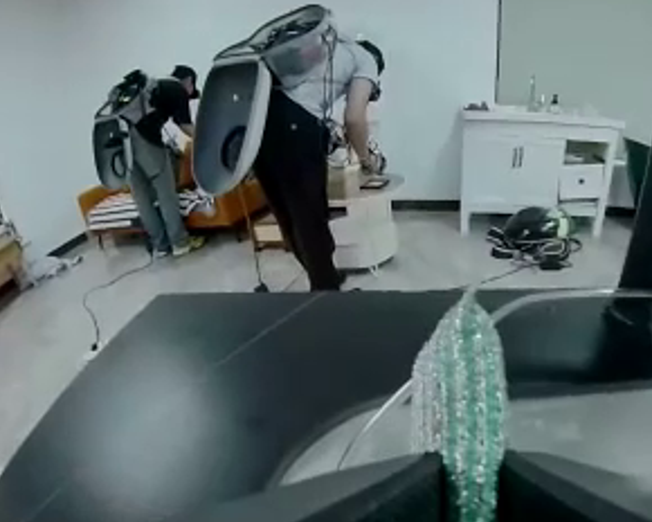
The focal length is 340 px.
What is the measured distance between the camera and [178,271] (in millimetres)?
2294

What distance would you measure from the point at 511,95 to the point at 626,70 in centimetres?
87.9

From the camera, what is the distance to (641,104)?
1.600 metres

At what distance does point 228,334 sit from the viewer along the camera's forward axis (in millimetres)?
242

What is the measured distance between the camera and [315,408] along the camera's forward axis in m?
0.168

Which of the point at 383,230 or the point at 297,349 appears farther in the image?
the point at 383,230

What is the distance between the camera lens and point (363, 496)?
6.6 cm

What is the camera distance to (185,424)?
18.0 centimetres

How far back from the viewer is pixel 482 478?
0.252 feet

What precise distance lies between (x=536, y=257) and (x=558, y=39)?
1563 millimetres

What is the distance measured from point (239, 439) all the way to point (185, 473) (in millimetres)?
31

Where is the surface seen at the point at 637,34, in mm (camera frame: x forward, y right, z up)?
(1431, 1928, 1682)

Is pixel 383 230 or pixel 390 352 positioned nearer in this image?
pixel 390 352

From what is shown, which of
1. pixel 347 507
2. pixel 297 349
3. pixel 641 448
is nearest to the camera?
pixel 347 507

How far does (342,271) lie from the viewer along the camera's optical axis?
1.855m

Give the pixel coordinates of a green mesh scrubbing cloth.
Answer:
[466, 457]

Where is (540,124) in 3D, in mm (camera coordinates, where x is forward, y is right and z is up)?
(1607, 1160, 828)

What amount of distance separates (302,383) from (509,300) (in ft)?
0.463
